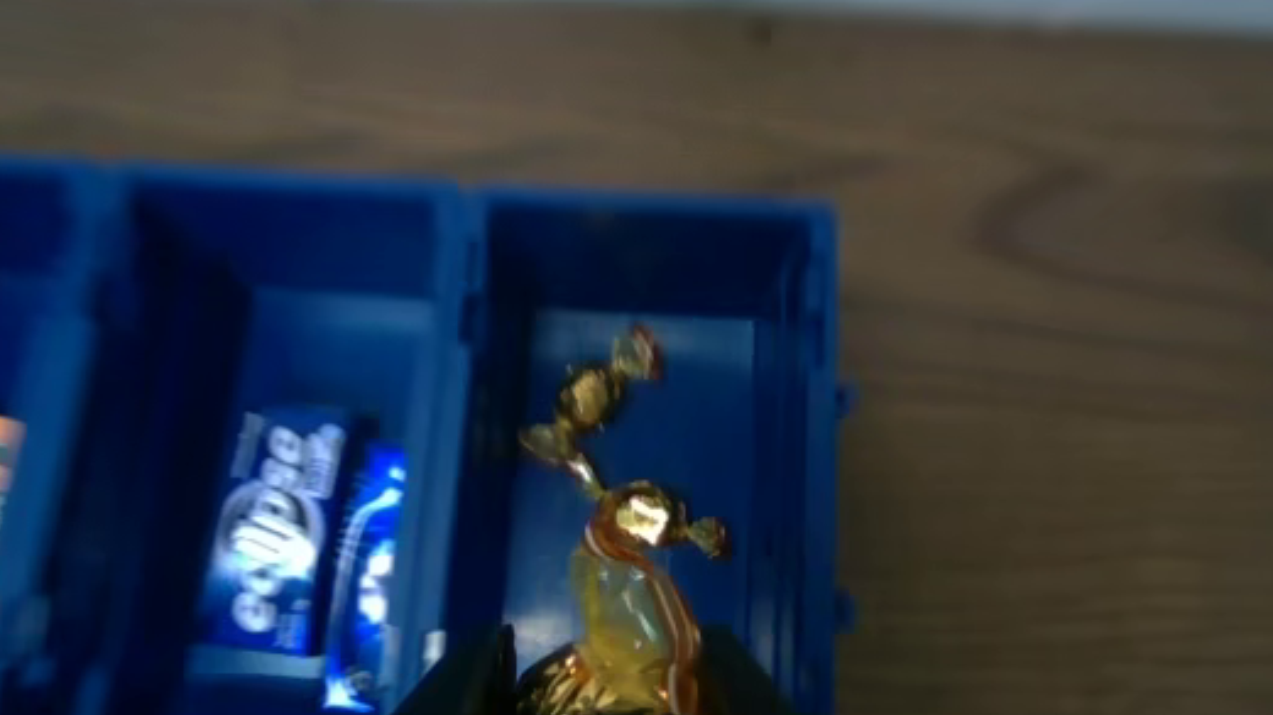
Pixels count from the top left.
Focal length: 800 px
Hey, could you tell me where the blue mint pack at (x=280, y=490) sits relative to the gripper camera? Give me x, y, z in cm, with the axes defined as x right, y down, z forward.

[-10.5, 3.6, 25.3]

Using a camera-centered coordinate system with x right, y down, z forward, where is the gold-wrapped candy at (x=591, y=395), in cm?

[-0.7, 0.6, 27.5]

